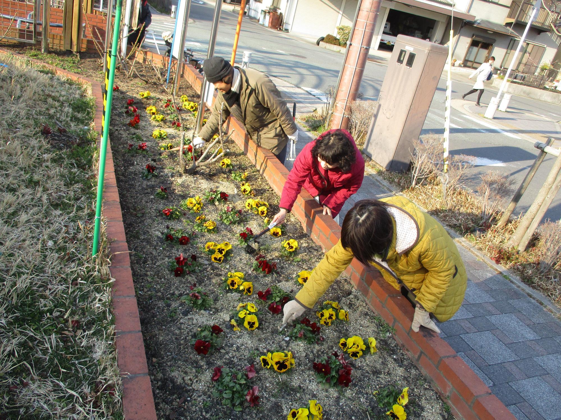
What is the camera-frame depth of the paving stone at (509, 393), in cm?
279.1
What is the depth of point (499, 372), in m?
2.961
